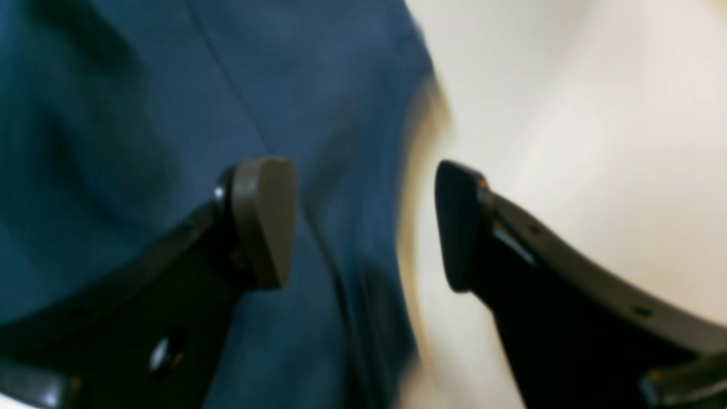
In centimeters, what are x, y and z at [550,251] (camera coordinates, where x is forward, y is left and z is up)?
(6.6, -4.0, -1.0)

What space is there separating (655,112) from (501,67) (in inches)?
4.51

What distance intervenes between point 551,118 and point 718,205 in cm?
13.5

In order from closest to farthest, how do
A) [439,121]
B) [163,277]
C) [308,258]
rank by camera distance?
1. [163,277]
2. [308,258]
3. [439,121]

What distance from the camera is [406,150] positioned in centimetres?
17.5

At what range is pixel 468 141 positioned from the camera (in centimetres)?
18.9

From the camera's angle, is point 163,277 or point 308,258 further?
point 308,258

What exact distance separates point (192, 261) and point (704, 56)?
1.143ft

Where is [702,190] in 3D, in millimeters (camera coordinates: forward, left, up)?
(208, -231, 10)

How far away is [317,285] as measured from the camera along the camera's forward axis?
0.473ft

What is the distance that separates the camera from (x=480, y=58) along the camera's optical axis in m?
0.197

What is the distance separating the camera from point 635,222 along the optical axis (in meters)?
0.197

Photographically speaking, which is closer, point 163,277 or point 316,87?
point 163,277

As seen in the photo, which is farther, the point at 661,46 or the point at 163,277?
the point at 661,46

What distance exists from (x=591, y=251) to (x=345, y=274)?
155mm

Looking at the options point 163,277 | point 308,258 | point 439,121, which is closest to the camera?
point 163,277

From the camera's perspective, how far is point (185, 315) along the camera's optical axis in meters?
0.068

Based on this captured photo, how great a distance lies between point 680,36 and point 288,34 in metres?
0.279

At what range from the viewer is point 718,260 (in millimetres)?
202

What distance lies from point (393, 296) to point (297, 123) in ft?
0.319

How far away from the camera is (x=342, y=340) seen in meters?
0.143

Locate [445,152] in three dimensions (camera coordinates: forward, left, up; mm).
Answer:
(186, -48, 31)

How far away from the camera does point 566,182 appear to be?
0.638 feet
